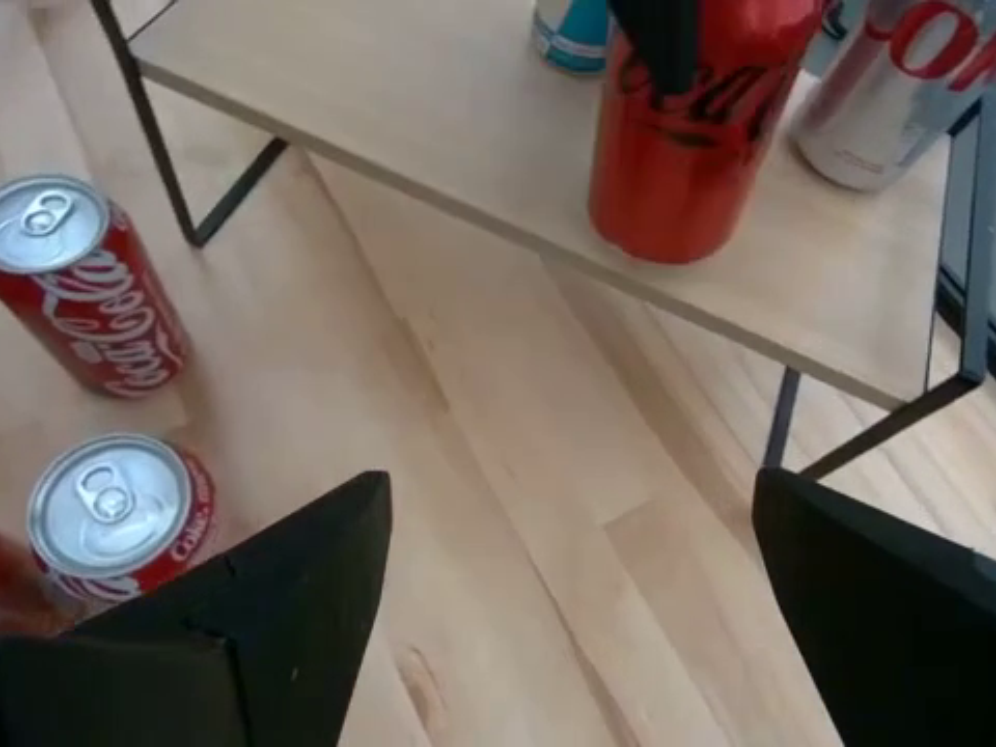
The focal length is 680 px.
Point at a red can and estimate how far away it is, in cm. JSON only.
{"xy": [681, 144], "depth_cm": 24.2}
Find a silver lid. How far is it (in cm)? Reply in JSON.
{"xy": [40, 218], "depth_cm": 29.1}
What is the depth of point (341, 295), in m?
0.44
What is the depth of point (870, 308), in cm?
32.4
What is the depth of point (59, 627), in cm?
31.0
